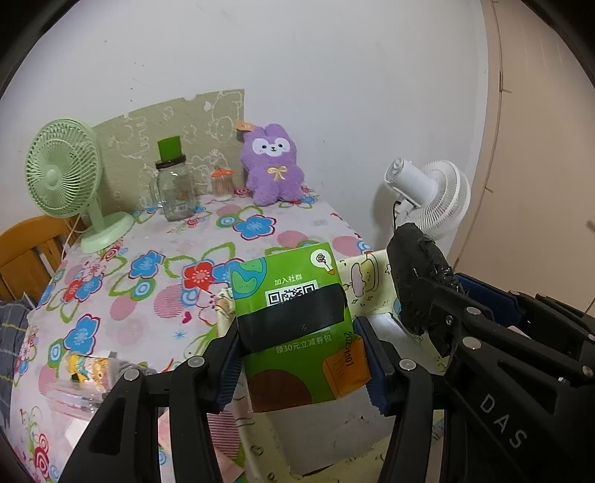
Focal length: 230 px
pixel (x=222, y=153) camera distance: 542 millimeters
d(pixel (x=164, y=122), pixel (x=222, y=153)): 189 millimeters
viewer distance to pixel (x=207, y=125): 482 millimeters
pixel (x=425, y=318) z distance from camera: 120 millimeters
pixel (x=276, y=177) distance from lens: 489 millimeters
